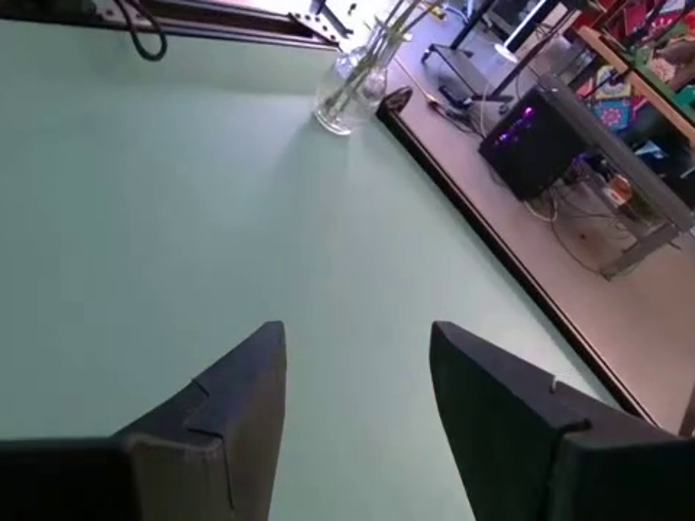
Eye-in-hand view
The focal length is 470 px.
which farther the point at (22, 41) vs the point at (579, 146):
point at (579, 146)
distance camera to the point at (413, 47) (millimeters):
3598
sensor-to-point at (575, 349) distance (millimeters):
554
the point at (465, 356) camera depth (millimeters):
88
